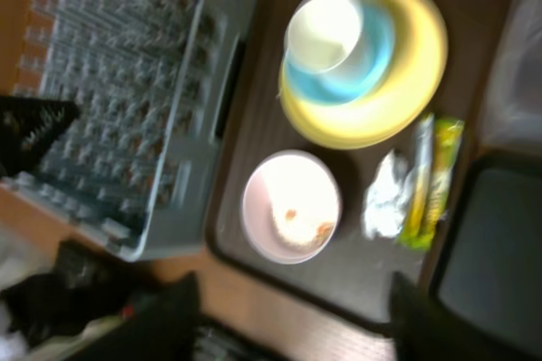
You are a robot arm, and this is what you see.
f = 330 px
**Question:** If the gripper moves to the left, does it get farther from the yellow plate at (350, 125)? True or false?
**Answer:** true

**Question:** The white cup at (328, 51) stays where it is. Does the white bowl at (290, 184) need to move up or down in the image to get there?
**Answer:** up

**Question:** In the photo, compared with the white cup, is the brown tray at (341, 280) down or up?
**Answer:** down

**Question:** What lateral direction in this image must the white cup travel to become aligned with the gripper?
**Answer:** left

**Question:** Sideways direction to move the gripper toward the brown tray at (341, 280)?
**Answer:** right

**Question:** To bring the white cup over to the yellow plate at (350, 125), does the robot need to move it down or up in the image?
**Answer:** down

